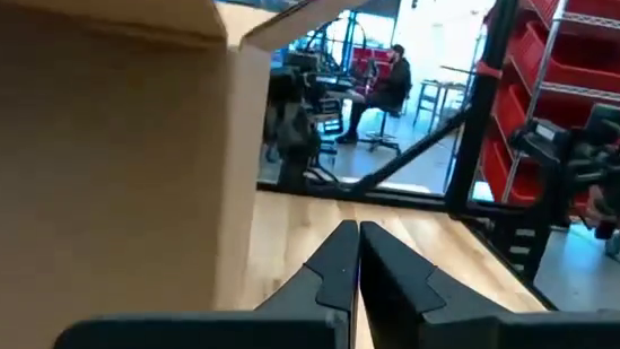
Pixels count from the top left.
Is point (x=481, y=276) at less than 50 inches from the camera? Yes.
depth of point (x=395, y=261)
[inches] 3.0 inches.
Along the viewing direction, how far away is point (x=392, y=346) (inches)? 2.8 inches.
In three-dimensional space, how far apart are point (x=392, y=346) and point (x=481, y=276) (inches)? 20.1 inches.
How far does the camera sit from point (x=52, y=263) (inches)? 7.6 inches.
